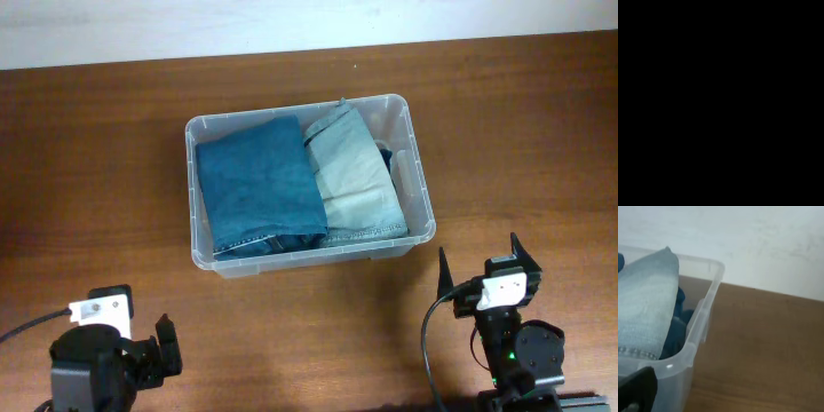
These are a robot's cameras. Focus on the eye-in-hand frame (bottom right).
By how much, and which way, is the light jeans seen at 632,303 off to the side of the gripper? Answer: 13.9 cm to the left
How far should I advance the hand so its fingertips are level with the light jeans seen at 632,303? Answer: 13.6 cm
